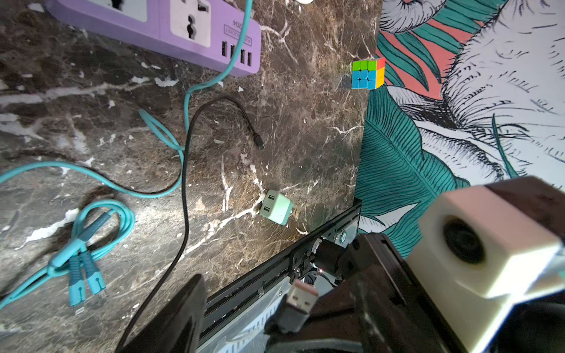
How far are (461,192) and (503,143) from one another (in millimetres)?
600

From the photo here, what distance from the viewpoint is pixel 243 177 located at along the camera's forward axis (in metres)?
0.271

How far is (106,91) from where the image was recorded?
15.2cm

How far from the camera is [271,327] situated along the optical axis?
0.309 ft

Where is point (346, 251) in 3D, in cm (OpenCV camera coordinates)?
(5.1, 5.5, 14.5)

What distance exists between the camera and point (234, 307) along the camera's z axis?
0.997 feet

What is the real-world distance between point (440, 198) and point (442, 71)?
0.630 metres

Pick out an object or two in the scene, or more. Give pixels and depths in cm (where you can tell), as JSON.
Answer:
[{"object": "mint USB adapter", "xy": [275, 210], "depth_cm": 29.6}, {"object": "black cable", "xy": [183, 189]}]

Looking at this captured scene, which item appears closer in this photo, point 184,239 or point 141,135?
point 141,135

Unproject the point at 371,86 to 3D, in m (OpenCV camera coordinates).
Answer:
(0.213, -0.180, 0.445)

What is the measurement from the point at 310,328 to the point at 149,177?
17.5 centimetres

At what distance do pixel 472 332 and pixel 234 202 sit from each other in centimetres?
23.1

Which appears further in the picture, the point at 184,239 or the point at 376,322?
the point at 184,239

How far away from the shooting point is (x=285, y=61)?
291 mm

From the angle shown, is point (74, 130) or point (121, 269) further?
point (121, 269)

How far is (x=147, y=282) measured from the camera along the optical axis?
20.0 cm

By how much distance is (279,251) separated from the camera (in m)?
0.367

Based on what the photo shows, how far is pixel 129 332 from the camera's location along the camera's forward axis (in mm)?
192
